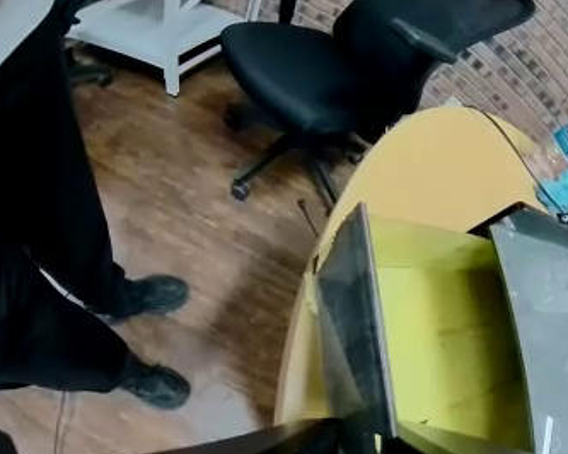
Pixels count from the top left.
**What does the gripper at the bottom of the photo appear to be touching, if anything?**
The edge of the open container

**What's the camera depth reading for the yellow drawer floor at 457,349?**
Looks like 12.1 centimeters.

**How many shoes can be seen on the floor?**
There are two shoes.

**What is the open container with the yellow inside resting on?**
A tan table with a rounded edge

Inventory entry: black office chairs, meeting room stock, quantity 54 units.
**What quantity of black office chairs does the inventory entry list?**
54 units

